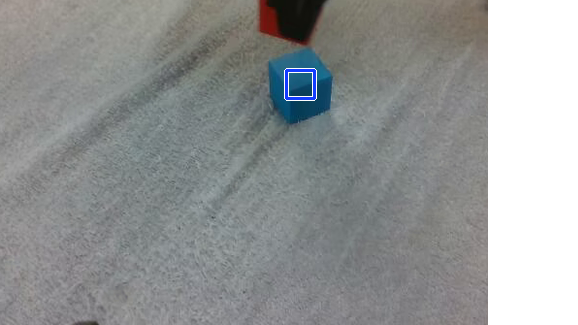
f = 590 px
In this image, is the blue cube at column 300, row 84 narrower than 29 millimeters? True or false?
False.

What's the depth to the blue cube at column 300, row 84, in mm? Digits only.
437

